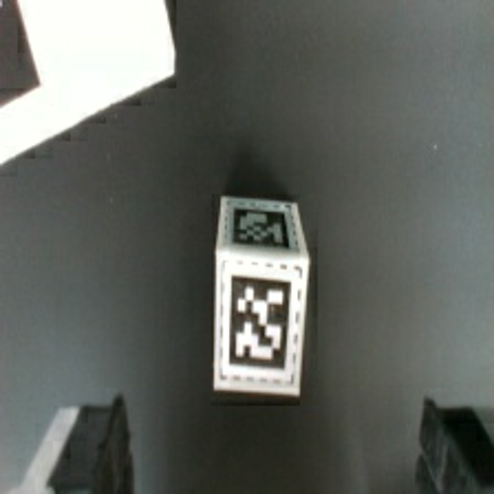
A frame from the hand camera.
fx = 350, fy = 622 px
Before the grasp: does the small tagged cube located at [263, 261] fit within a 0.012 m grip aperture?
no
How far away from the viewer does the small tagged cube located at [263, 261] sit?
114 mm
